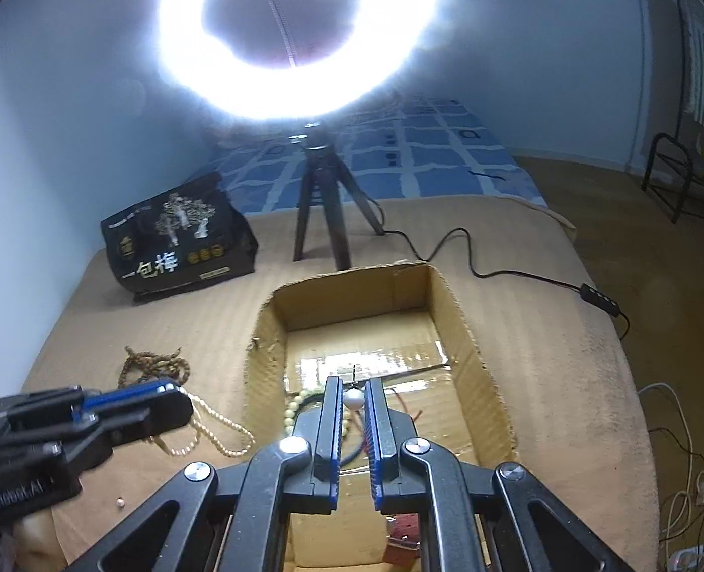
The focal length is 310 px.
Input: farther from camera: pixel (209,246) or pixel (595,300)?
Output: pixel (209,246)
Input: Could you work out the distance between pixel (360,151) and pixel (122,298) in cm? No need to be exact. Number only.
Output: 65
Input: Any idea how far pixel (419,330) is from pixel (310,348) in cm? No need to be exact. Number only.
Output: 11
